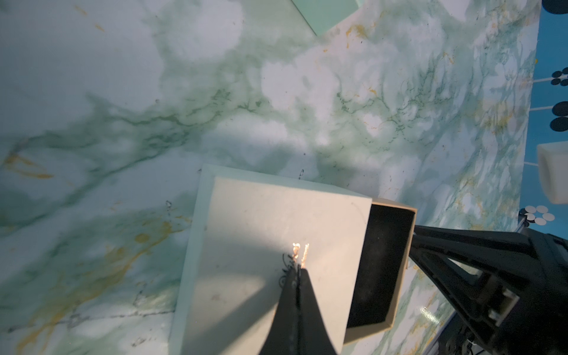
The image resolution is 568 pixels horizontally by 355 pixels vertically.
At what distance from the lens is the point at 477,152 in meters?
0.289

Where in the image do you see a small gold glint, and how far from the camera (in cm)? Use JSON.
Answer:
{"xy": [296, 248], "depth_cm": 9.5}

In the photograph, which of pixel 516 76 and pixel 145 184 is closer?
pixel 145 184

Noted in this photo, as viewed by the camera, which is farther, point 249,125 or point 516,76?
point 516,76

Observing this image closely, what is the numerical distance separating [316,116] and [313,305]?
10.2cm

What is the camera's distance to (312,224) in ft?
0.321

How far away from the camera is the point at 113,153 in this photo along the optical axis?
0.275ft

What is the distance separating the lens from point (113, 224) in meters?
0.086

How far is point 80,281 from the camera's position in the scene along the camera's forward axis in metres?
0.083

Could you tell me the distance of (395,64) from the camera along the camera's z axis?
170 mm

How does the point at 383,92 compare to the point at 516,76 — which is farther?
the point at 516,76

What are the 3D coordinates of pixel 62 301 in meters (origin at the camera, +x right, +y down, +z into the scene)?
(-0.093, 0.051, 0.081)

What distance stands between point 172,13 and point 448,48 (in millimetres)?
259

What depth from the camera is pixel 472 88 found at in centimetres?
25.5

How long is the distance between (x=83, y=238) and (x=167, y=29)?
0.298 feet

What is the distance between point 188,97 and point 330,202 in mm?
85

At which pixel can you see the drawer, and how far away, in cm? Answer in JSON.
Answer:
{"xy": [381, 264], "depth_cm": 14.1}

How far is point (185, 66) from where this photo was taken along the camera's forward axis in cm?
9.3

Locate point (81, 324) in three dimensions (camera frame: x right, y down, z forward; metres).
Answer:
(-0.089, 0.062, 0.085)
